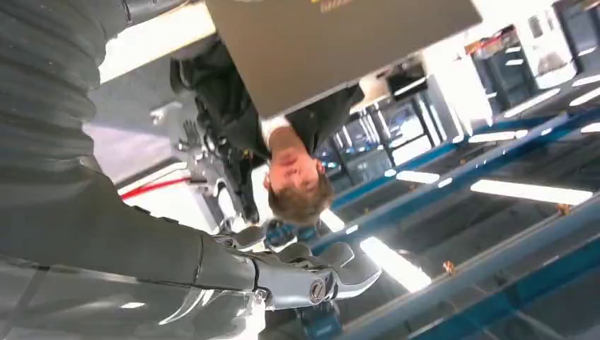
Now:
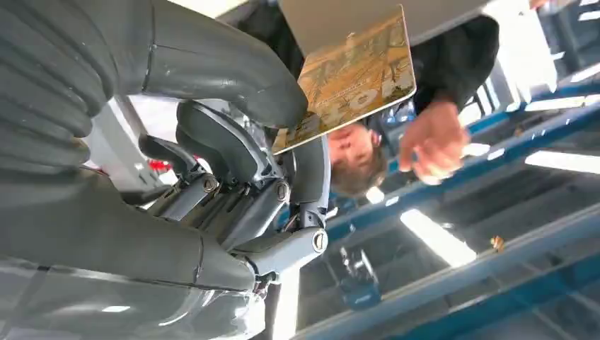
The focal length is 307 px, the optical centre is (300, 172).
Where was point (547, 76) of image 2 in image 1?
[485, 112]
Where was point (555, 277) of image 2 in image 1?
[501, 297]
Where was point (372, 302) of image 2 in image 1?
[334, 332]
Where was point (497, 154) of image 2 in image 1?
[445, 182]
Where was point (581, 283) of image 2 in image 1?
[523, 302]
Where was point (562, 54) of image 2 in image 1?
[494, 93]
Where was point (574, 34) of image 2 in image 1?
[503, 77]
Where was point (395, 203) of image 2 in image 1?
[354, 231]
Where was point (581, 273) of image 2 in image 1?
[522, 292]
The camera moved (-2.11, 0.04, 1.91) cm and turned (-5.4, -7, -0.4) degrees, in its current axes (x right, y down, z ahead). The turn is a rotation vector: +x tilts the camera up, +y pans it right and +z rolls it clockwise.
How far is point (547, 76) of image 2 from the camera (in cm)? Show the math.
In image 1: (485, 112)
Lens distortion: small
Without the rotation = (485, 112) rotated by (5.4, 7, 0.4) degrees = (547, 76)
Shift in x = 547 - 547 = 0 px, too small to triangulate
Depth ~ 501.1 cm
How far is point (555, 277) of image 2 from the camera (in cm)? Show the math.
In image 1: (501, 297)
Lens distortion: small
Without the rotation = (501, 297) rotated by (5.4, 7, 0.4) degrees = (550, 276)
Shift in x = 550 - 555 = -5 px, too small to triangulate
Depth ~ 202.0 cm
